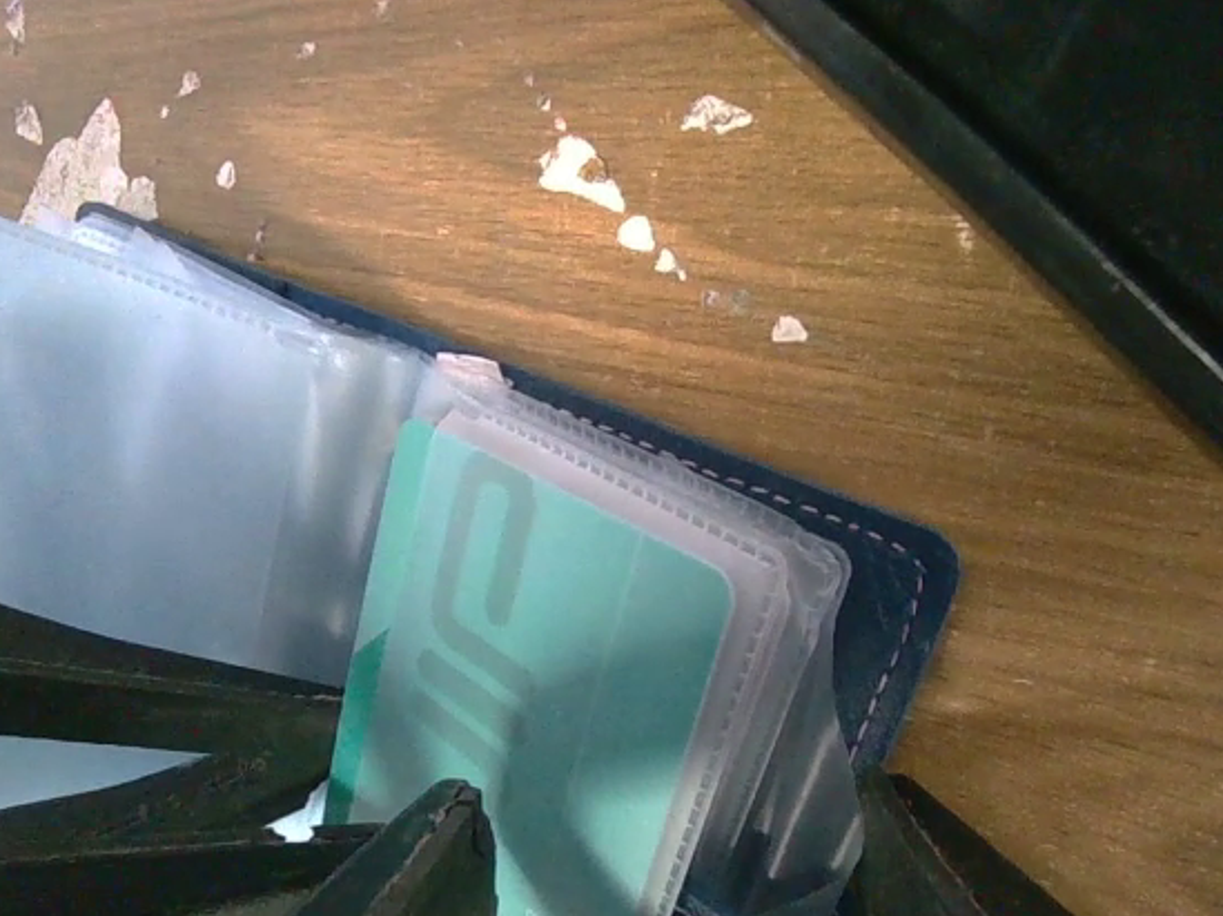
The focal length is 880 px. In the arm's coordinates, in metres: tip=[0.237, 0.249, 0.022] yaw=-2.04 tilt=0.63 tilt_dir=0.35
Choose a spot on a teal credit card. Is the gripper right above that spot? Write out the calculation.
Teal credit card: pixel (535, 651)
Where the gripper would land: (674, 826)
Error right in the image ~ -0.014 m
Error up in the image ~ 0.019 m
Image right, in the arm's axes = (cos(yaw), sin(yaw)) = (cos(-2.04), sin(-2.04)) = (-0.452, -0.892)
Image up, in the arm's axes = (-sin(yaw), cos(yaw)) = (0.892, -0.452)
Move = error right * image right + error up * image up = -0.014 * (-0.452, -0.892) + 0.019 * (0.892, -0.452) = (0.023, 0.004) m
New position = tip + move = (0.237, 0.249) + (0.023, 0.004) = (0.260, 0.253) m
Distance to move = sqrt(0.023**2 + 0.004**2) = 0.023 m
Lined up (within 0.02 m)? 0.023 >= 0.02, so no
